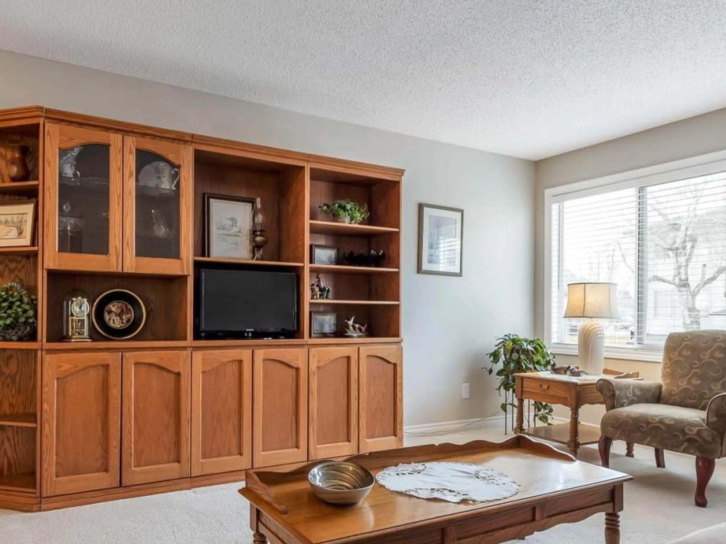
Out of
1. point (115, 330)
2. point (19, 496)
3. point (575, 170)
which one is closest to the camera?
point (19, 496)

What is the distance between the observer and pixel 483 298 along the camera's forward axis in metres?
5.14

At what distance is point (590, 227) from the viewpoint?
5130 mm

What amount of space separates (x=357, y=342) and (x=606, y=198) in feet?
8.88

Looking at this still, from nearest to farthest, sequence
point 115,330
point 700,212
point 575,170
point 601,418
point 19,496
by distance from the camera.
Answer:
point 19,496
point 115,330
point 601,418
point 700,212
point 575,170

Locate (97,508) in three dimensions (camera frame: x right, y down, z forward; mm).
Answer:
(-1414, 1264, 2668)

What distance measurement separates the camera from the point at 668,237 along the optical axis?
180 inches

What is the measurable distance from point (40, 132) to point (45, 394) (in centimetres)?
142

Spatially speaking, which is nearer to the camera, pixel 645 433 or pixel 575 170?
pixel 645 433

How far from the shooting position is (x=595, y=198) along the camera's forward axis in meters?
5.12

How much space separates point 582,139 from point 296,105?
2.56 metres

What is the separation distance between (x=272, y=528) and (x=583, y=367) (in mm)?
3261

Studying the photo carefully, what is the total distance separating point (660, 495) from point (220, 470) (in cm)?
260

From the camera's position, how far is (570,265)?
5293 millimetres

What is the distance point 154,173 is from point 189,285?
702 mm

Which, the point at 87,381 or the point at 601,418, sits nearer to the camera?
the point at 87,381

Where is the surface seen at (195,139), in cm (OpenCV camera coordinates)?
(-104, -81, 332)

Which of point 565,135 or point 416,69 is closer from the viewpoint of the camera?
point 416,69

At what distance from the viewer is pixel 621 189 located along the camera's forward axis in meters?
4.90

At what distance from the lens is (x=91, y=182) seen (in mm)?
2997

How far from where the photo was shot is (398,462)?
219 cm

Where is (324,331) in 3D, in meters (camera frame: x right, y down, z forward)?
(-0.31, 0.46, 4.11)

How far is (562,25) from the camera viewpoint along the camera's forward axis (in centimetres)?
303
